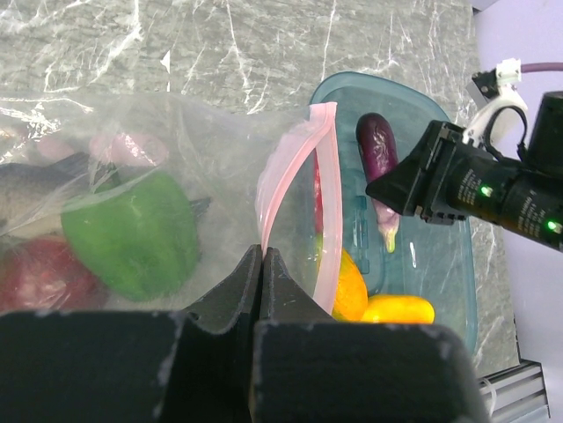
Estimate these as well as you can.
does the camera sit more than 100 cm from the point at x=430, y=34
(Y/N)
N
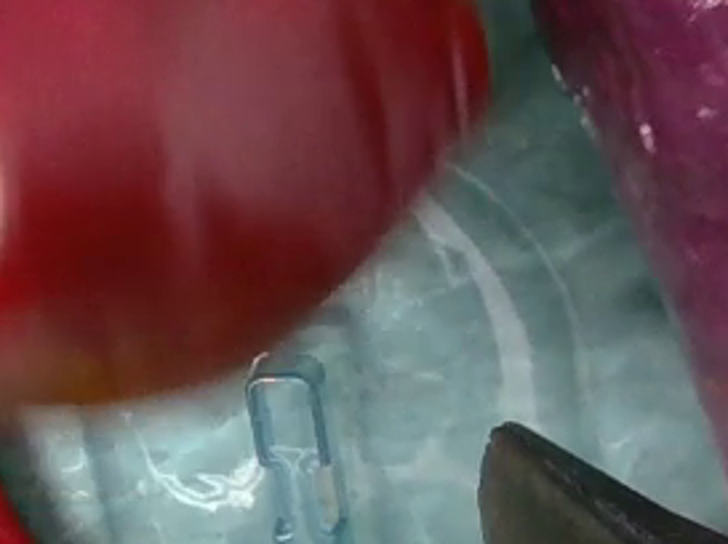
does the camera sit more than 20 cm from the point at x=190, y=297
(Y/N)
N
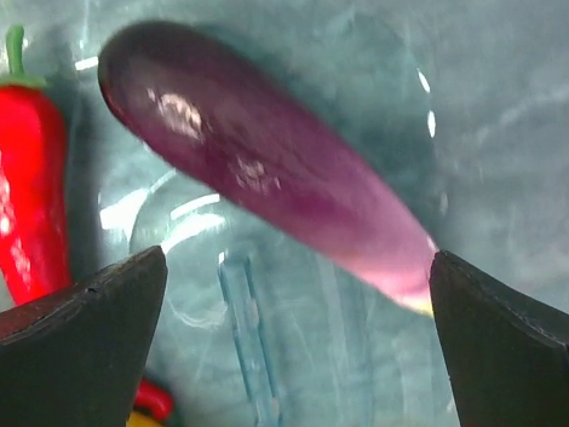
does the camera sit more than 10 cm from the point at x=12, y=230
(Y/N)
Y
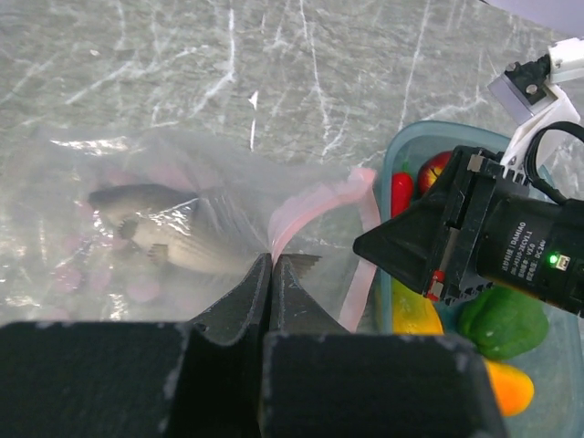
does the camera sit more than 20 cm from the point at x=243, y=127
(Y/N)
Y
